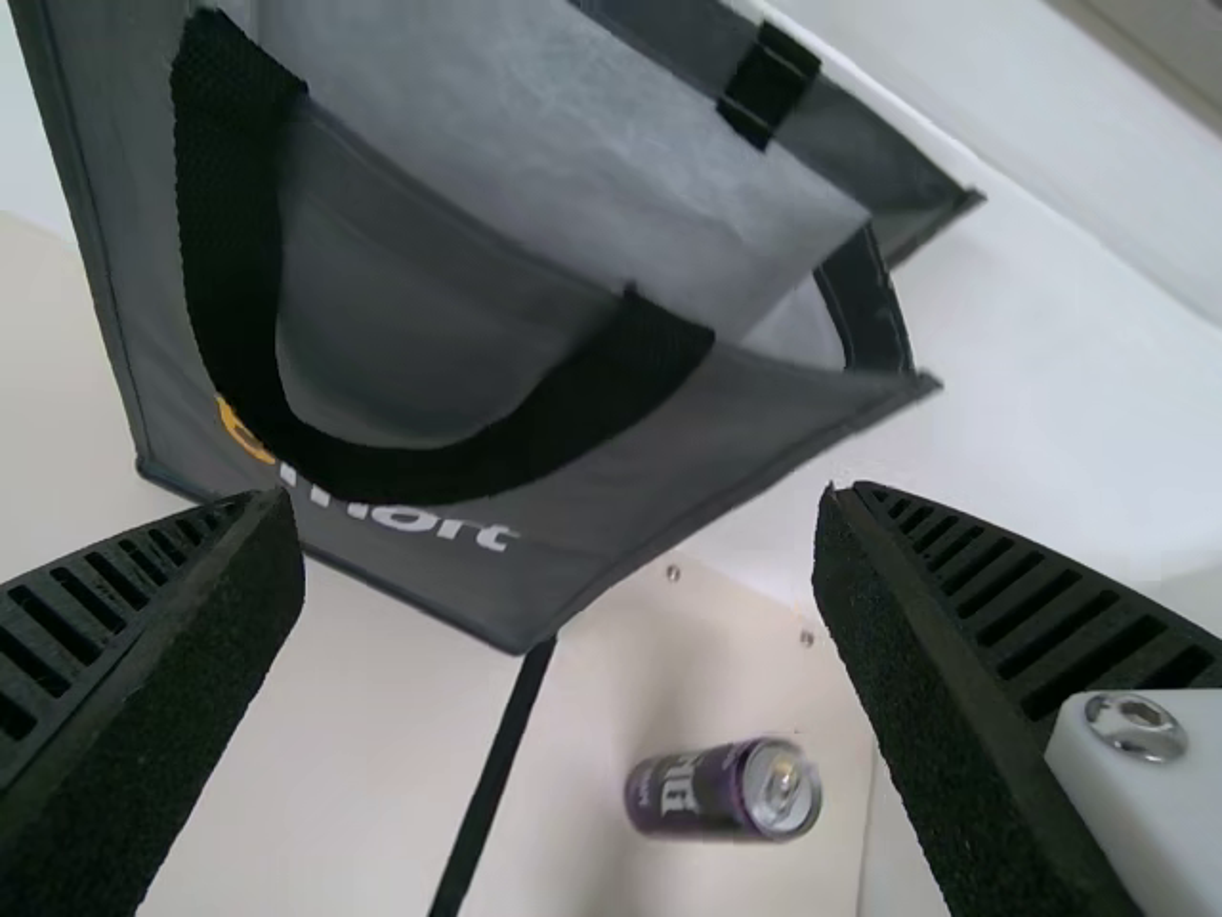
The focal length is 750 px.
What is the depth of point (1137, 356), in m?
0.365
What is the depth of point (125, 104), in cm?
22.6
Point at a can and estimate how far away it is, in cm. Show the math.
Pixel: (722, 789)
Edges: (720, 839), (724, 743)
Size in the image = sqrt((724 - 720)^2 + (839 - 743)^2) = 96 px
Physical size ≈ 5.6 cm
Depth = focal length * physical size / size in the image = 750 * 5.6 / 96 = 43.8 cm
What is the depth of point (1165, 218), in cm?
48.1
